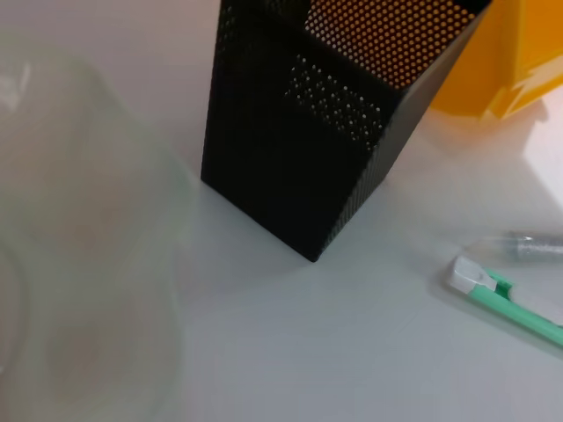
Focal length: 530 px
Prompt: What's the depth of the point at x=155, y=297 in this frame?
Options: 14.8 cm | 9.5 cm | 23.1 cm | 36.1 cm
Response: 23.1 cm

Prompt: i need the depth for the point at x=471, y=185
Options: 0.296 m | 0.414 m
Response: 0.296 m

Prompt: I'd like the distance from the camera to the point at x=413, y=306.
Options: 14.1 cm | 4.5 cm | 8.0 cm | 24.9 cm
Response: 24.9 cm

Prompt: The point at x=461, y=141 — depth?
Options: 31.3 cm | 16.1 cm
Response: 31.3 cm

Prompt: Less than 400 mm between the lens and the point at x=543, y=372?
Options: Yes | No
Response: Yes

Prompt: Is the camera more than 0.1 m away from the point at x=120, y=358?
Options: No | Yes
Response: Yes

